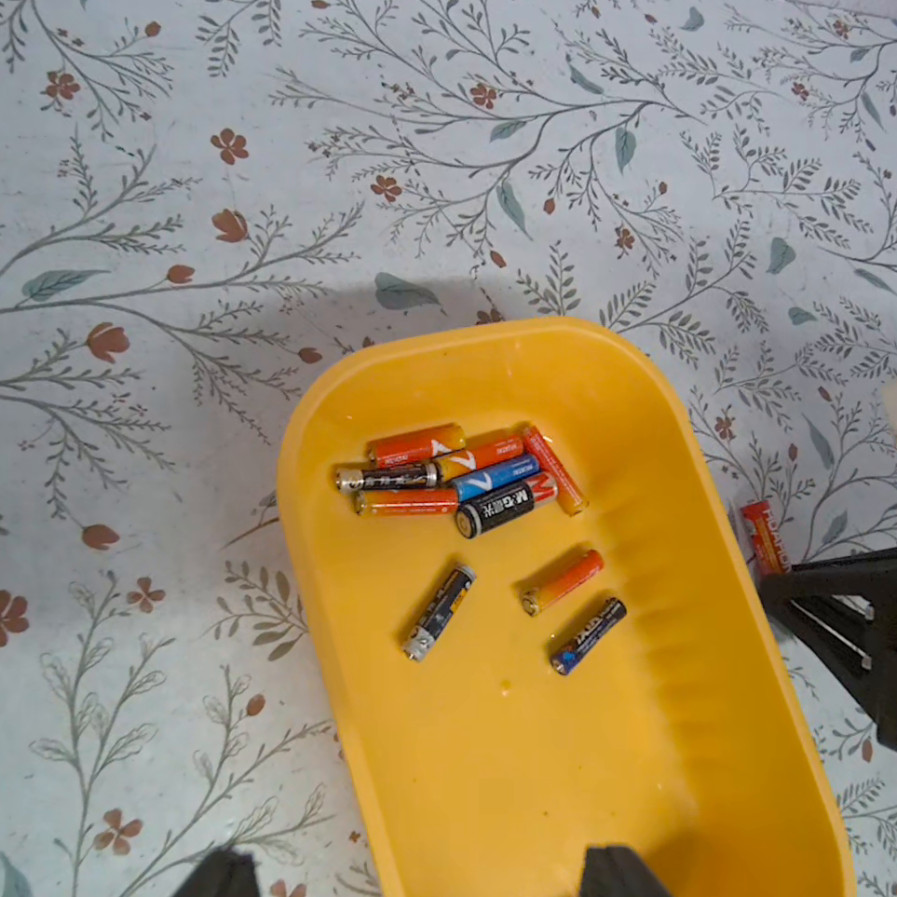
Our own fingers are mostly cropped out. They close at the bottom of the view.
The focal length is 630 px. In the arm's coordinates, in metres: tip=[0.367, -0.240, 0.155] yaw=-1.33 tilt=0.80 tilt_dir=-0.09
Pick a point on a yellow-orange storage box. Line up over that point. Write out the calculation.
Yellow-orange storage box: pixel (563, 777)
Where the gripper would land: (308, 784)
Offset right in the image ≈ 0.103 m
Offset up in the image ≈ 0.000 m
Image right, in the arm's axes = (cos(yaw), sin(yaw)) = (cos(-1.33), sin(-1.33)) = (0.238, -0.971)
Image up, in the arm's axes = (-sin(yaw), cos(yaw)) = (0.971, 0.238)
Move = offset right × image right + offset up × image up = 0.103 × (0.238, -0.971) + 0.000 × (0.971, 0.238) = (0.025, -0.100) m
Goal = tip + move = (0.367, -0.240) + (0.025, -0.100) = (0.392, -0.340) m
Distance to move = √(0.025² + (-0.100)²) = 0.103 m
Lined up to begin with (within 0.02 m)? 0.103 ≥ 0.02, so no
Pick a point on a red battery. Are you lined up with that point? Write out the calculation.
Red battery: pixel (765, 536)
Where the gripper would land: (308, 784)
Offset right in the image ≈ 0.221 m
Offset up in the image ≈ 0.105 m
Image right, in the arm's axes = (cos(yaw), sin(yaw)) = (cos(-1.33), sin(-1.33)) = (0.238, -0.971)
Image up, in the arm's axes = (-sin(yaw), cos(yaw)) = (0.971, 0.238)
Move = offset right × image right + offset up × image up = 0.221 × (0.238, -0.971) + 0.105 × (0.971, 0.238) = (0.155, -0.190) m
Goal = tip + move = (0.367, -0.240) + (0.155, -0.190) = (0.522, -0.430) m
Distance to move = √(0.155² + (-0.190)²) = 0.245 m
Lined up (within 0.02 m)? 0.245 ≥ 0.02, so no
